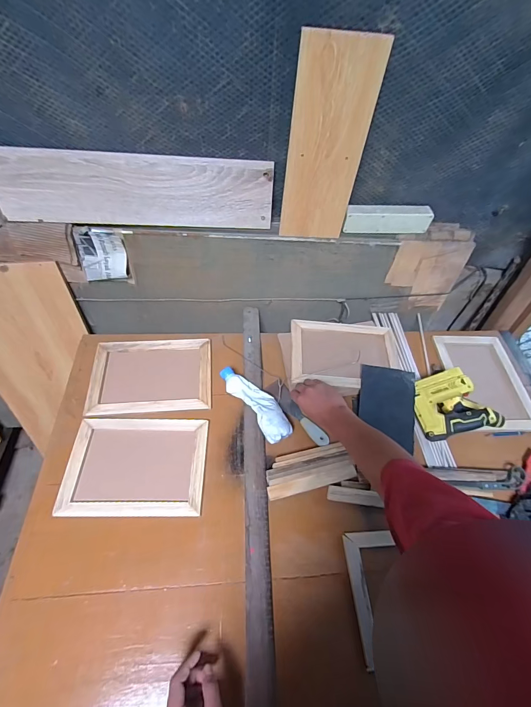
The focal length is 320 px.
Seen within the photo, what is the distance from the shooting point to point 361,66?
1.834 ft

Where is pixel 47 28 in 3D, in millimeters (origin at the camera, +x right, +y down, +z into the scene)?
(-364, -544, 533)

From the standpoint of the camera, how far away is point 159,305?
94.9 cm

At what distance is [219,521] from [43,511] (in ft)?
1.130

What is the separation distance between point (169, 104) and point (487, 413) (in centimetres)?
93.7

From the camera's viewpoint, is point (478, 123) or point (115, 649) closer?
point (115, 649)

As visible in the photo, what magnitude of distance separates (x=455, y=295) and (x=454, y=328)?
5.72 inches

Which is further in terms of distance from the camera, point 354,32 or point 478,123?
point 478,123

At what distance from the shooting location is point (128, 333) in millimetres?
985

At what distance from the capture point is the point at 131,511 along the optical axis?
656 mm

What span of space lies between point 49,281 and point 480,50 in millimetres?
1063

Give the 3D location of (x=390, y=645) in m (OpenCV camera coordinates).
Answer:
(0.219, 0.513, 0.559)

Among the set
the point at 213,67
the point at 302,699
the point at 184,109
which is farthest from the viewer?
the point at 184,109

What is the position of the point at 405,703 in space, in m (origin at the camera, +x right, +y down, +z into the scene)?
(0.226, 0.566, 0.516)

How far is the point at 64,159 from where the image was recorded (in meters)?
0.689

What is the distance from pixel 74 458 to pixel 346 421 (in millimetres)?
584

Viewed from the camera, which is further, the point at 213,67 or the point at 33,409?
the point at 33,409

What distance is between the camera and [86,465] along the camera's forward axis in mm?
691

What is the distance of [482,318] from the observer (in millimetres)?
1098

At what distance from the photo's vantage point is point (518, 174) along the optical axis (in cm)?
77.9

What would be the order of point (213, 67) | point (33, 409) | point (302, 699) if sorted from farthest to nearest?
point (33, 409) → point (213, 67) → point (302, 699)

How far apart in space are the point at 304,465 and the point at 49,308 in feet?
2.691

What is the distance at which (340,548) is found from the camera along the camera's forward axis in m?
0.645
